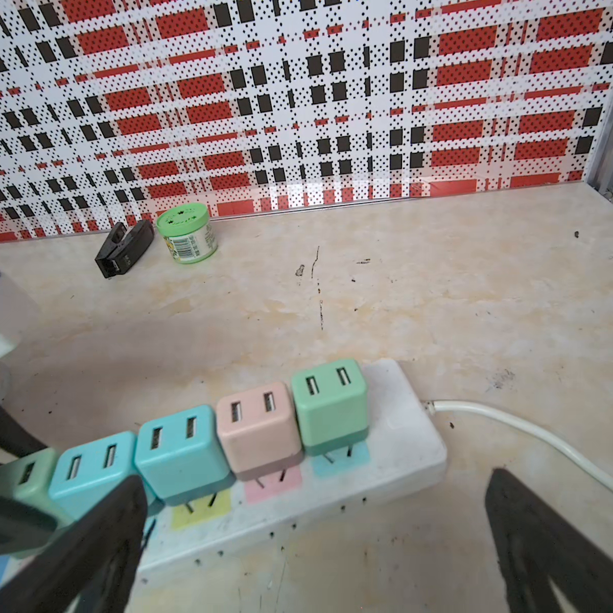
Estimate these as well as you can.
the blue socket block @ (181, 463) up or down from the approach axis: down
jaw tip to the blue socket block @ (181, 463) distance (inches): 4.2
